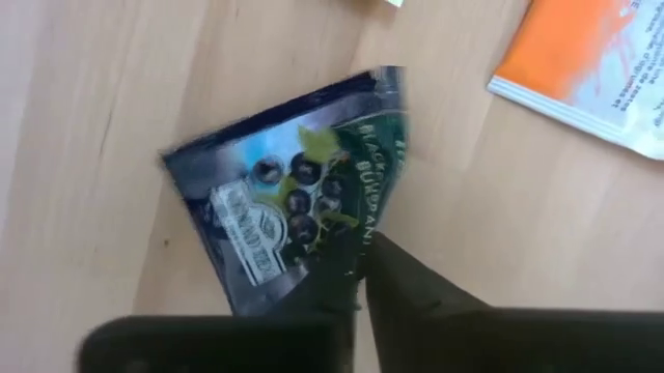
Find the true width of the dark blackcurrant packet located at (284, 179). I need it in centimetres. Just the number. 4.1
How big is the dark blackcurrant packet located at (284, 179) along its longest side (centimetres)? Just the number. 6.2
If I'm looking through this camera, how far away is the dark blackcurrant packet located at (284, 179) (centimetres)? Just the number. 9.2
